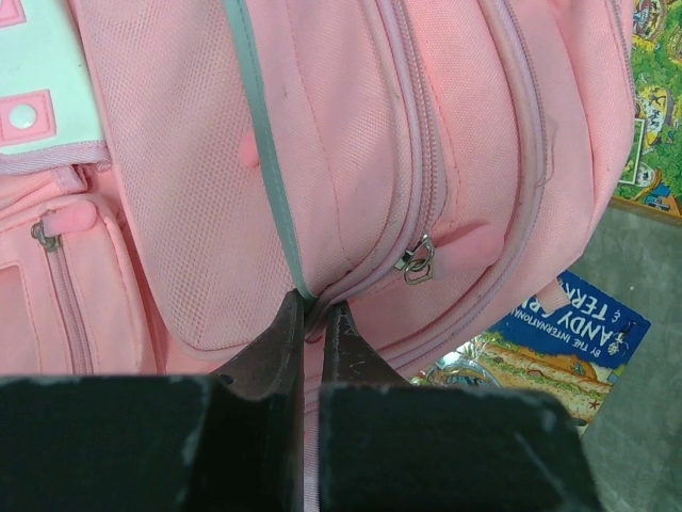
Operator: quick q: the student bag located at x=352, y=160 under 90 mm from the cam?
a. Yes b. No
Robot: b.
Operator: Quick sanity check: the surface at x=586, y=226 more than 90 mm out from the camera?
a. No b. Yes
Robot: b.
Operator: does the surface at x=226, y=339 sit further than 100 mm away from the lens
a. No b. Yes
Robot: b.
